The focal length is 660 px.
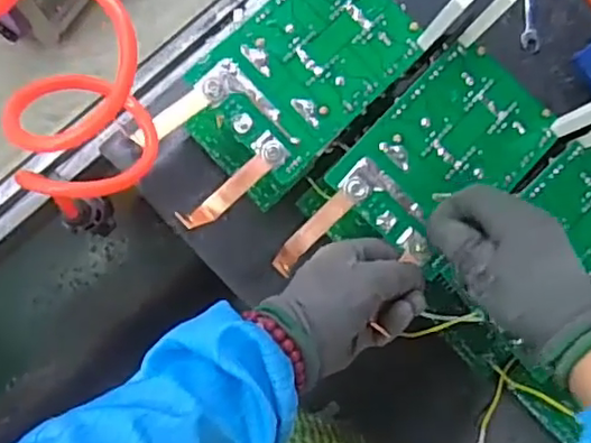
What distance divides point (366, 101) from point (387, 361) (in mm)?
259

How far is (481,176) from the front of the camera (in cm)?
51.1

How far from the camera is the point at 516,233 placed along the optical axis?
43.2cm

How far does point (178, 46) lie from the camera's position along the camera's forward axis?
636 mm

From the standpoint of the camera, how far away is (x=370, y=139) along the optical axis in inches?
19.94

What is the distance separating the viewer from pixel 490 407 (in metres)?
0.62

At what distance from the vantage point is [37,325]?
1282mm

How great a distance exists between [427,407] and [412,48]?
33.0 cm

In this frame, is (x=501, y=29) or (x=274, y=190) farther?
(x=501, y=29)

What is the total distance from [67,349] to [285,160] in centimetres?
98.9

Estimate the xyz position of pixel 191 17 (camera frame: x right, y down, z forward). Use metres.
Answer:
(-0.103, -0.202, 0.641)

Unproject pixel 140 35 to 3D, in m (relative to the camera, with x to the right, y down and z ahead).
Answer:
(-0.149, -0.180, 0.625)

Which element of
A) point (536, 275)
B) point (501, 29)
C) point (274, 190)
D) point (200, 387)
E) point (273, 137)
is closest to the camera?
point (200, 387)

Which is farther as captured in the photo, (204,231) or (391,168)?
(204,231)

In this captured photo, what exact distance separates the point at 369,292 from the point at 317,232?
0.08 meters

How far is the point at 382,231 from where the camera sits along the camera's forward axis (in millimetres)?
499

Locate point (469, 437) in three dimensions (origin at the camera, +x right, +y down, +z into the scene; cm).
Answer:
(15.9, 19.8, 61.7)

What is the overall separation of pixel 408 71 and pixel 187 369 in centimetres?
28.5

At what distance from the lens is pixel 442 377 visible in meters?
0.62

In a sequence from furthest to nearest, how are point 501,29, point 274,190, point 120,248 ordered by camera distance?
point 120,248, point 501,29, point 274,190

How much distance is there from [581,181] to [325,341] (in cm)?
24.7

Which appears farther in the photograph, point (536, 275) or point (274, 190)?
point (274, 190)

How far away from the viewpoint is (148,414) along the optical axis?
0.34 meters
